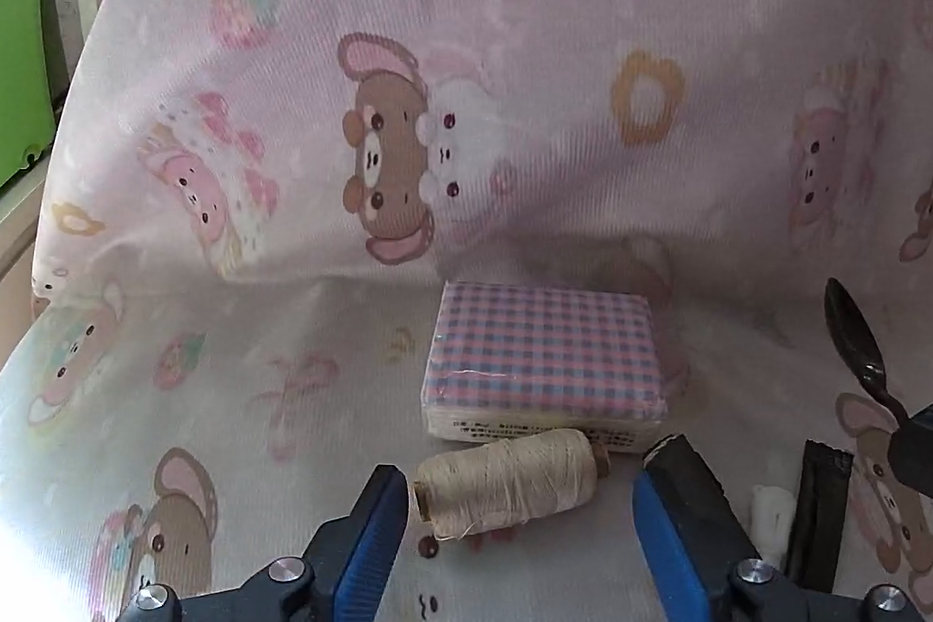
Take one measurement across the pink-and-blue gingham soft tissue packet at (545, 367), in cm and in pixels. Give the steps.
Real size: about 7.2 cm
Opposite edges: (428, 359), (661, 375)
Size in pixels = sqrt((661 - 428)^2 + (375 - 359)^2) = 234 px
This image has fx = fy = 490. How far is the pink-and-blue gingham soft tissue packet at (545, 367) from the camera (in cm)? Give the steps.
Distance = focal length * real size / size in pixels = 490 * 7.2 / 234 = 15.1 cm
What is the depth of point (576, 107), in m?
0.148
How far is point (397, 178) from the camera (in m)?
0.168
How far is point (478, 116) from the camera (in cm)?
15.3
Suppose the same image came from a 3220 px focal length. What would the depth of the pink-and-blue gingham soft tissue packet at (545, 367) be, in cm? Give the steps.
Distance = focal length * real size / size in pixels = 3220 * 7.2 / 234 = 99.1 cm
